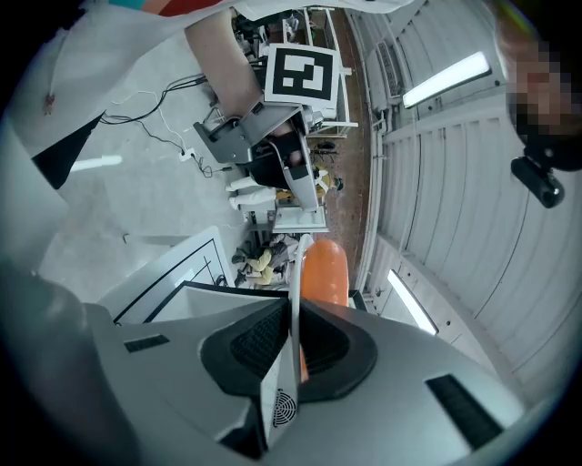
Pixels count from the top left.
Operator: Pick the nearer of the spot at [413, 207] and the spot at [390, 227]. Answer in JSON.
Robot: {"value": "spot at [413, 207]"}
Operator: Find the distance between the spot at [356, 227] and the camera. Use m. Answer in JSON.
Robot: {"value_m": 2.92}
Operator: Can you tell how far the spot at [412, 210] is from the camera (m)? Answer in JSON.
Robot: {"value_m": 1.80}
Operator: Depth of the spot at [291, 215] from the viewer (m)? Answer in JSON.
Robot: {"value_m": 2.12}
